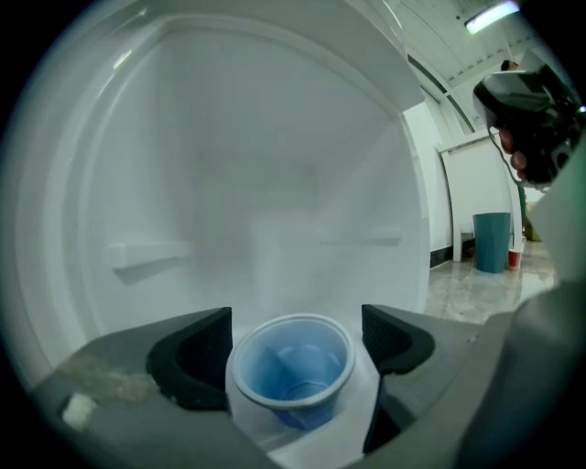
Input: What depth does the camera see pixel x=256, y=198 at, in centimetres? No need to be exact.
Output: 58cm.
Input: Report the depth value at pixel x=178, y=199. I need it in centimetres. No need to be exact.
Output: 43cm.
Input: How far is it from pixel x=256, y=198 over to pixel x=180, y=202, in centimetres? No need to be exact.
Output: 31cm.
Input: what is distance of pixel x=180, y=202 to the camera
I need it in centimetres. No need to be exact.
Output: 44cm.
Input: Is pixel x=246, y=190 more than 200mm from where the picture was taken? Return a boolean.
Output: True
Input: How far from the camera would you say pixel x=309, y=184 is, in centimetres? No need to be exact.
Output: 67cm.
